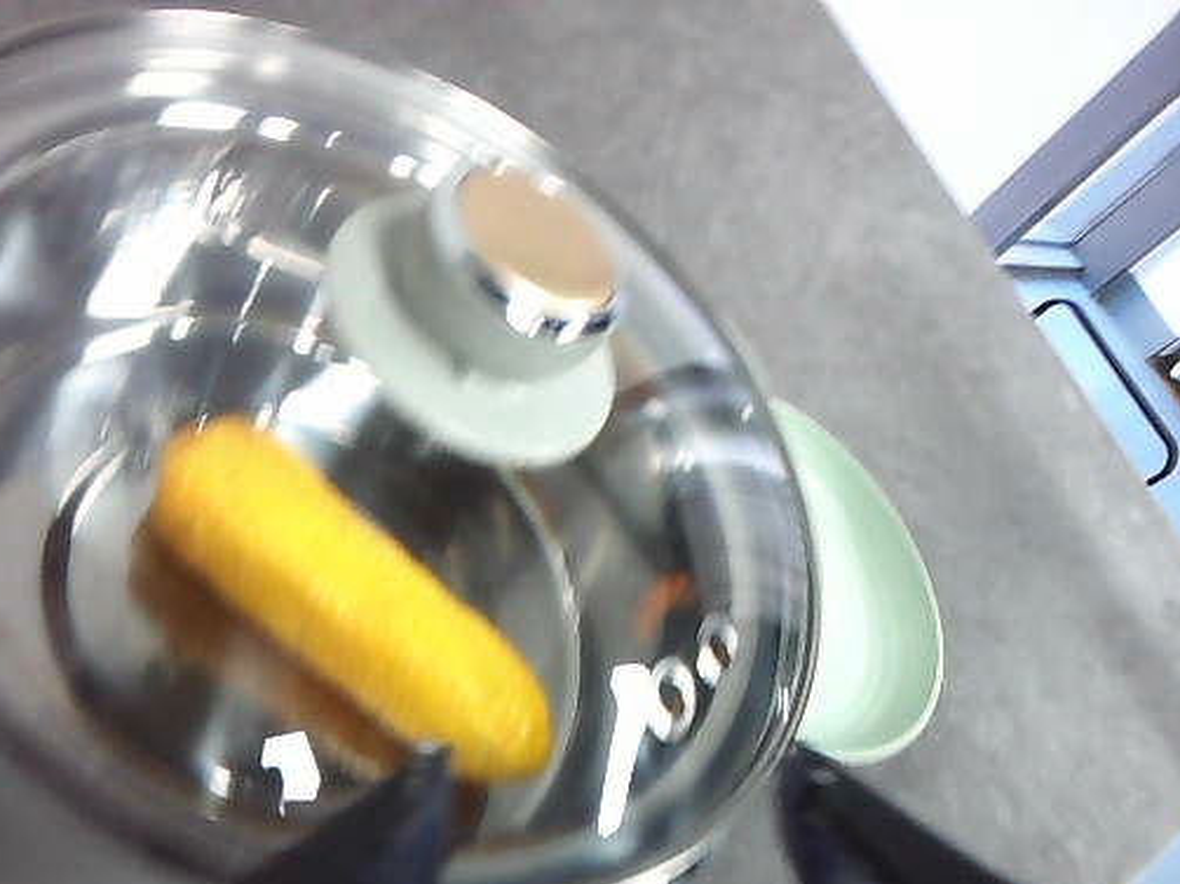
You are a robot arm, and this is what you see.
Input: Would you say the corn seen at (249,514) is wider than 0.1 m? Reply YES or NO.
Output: NO
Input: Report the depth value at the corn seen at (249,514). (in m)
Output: About 0.287 m.
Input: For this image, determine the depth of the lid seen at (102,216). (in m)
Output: It's about 0.274 m away.
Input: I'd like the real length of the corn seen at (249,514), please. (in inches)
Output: Looks like 5.3 in.
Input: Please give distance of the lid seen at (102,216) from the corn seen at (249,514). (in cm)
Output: I'd say 8.3 cm.
